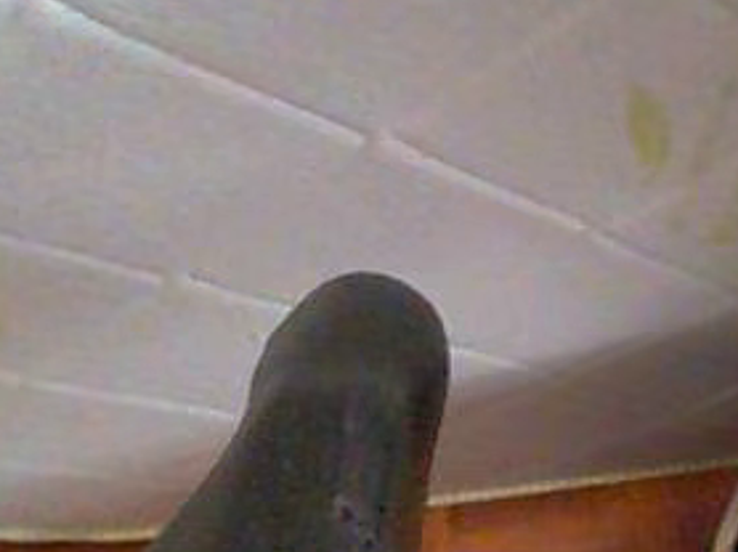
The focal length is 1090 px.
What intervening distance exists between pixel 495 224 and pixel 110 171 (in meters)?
0.124

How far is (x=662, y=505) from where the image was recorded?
26.78 inches

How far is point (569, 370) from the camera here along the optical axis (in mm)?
493

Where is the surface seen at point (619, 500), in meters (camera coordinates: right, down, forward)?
(0.162, 0.146, 0.685)

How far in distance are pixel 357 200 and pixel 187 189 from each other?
5.1cm

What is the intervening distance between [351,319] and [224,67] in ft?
0.661

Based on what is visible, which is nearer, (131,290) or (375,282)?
(375,282)

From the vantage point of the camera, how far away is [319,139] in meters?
0.314

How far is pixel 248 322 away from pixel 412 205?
0.098 metres

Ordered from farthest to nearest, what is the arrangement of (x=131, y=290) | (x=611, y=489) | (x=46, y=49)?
(x=611, y=489)
(x=131, y=290)
(x=46, y=49)

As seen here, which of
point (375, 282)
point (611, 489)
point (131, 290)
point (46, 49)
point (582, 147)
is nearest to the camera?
point (375, 282)

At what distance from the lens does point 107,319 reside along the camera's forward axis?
0.411 m

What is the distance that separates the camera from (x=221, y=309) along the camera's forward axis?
407mm

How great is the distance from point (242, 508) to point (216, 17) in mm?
215

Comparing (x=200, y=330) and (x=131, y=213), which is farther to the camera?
(x=200, y=330)

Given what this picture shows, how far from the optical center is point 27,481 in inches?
22.45

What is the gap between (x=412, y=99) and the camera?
299 millimetres

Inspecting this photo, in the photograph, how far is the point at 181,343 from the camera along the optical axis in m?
0.432

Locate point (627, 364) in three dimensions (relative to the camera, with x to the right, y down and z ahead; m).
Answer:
(0.120, 0.042, 0.493)

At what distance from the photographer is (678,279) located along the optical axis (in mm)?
418

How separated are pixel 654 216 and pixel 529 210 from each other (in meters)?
0.047

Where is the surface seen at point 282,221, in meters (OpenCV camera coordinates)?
(-0.027, -0.017, 0.354)

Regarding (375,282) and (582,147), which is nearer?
(375,282)
